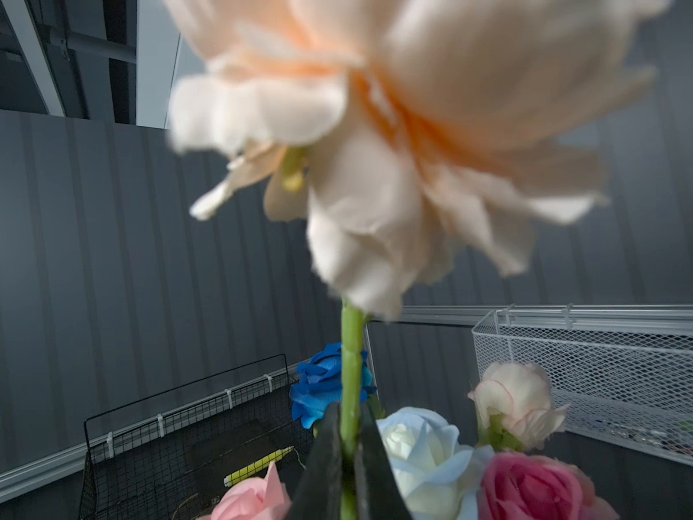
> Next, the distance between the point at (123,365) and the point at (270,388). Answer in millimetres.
roughly 288 mm
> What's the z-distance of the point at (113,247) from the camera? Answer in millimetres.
Depth: 558 mm.
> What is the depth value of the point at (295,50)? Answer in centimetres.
It's 4.4 cm away.
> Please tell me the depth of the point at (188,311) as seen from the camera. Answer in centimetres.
About 62.0 cm.
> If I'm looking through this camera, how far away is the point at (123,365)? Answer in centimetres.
Its depth is about 55.0 cm.
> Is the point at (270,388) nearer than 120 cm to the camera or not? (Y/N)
Y
